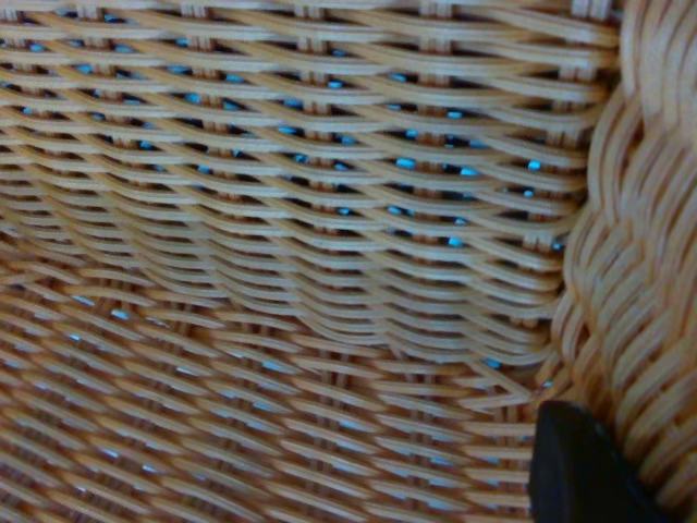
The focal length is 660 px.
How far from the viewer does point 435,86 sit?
152 mm

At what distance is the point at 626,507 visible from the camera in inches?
3.56

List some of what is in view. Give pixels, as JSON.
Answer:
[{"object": "brown basket", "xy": [305, 262]}]

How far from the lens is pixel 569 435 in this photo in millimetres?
109

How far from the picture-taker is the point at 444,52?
14.9 centimetres
